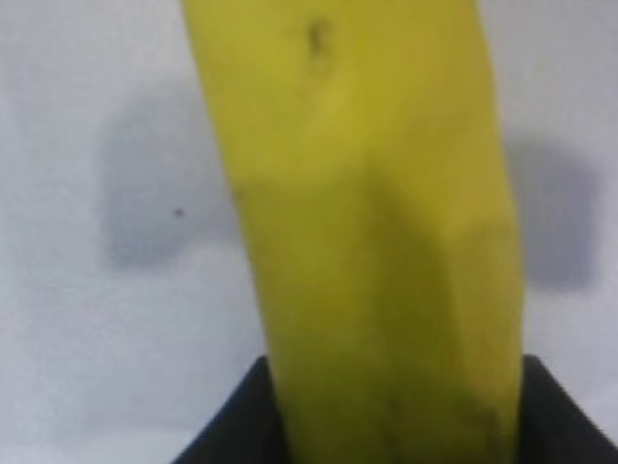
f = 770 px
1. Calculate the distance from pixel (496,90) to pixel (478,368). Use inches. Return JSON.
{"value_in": 1.6}
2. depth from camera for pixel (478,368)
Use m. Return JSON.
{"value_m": 0.090}
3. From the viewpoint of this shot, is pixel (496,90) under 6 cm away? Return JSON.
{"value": false}
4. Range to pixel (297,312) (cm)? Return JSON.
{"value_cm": 8.9}
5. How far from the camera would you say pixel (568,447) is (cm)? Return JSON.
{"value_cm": 8.8}
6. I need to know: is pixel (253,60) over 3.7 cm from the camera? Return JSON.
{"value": true}
